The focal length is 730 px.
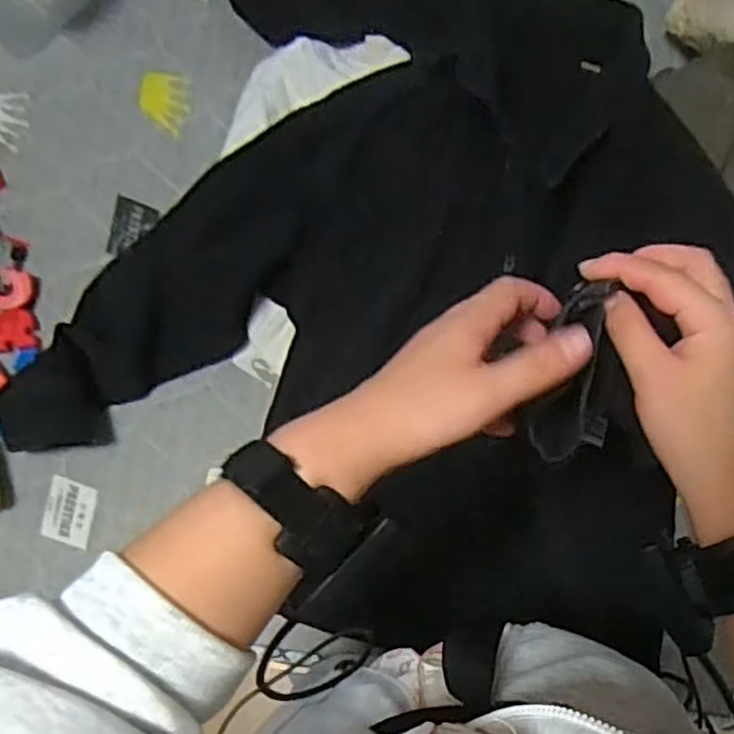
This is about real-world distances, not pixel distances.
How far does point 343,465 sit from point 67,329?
586 mm

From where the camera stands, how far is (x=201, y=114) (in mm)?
958

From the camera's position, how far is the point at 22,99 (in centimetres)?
98.5

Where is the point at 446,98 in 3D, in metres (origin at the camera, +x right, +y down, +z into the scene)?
(0.088, -0.235, 0.769)

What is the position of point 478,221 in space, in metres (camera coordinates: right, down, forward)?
(0.118, -0.129, 0.760)

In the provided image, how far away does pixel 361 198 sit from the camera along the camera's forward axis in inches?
32.27

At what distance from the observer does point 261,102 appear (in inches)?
36.59

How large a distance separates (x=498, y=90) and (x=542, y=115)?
0.046m

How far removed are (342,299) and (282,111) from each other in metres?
0.220

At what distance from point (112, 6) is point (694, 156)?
67.6 cm

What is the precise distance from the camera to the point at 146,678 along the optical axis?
27.9cm

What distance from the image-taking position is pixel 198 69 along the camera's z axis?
98.1cm

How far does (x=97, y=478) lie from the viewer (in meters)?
0.875

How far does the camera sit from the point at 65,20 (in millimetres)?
1010

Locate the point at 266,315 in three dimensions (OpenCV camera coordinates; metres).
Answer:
(-0.095, -0.039, 0.872)

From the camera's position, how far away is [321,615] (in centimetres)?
75.5
